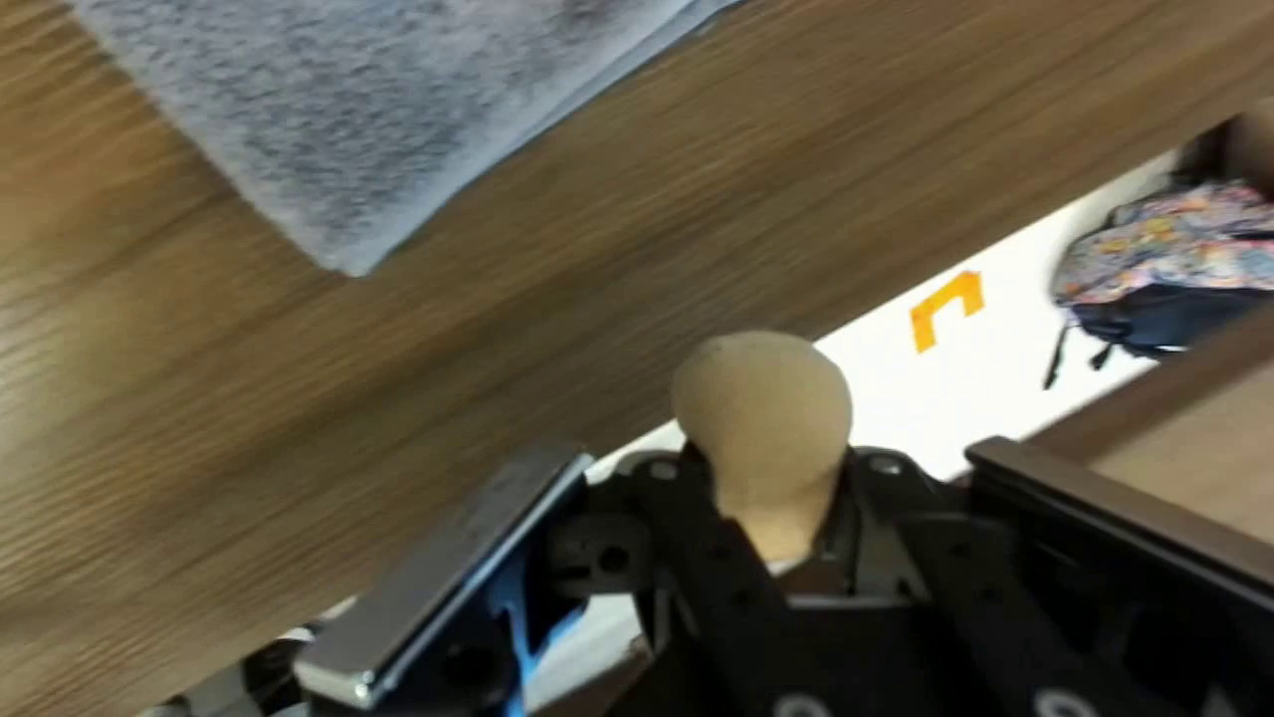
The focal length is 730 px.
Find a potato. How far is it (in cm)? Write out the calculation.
Position in the image: (760, 397)
Edges: (713, 471), (852, 405)
Size in pixels = √((852 - 713)² + (471 - 405)²) = 154 px
Physical size ≈ 3.2 cm
Distance from the camera = focal length × physical size / size in pixels = 730 × 3.2 / 154 = 15.2 cm
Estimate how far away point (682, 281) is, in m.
0.25
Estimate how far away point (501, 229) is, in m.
0.22
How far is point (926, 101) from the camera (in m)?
0.24
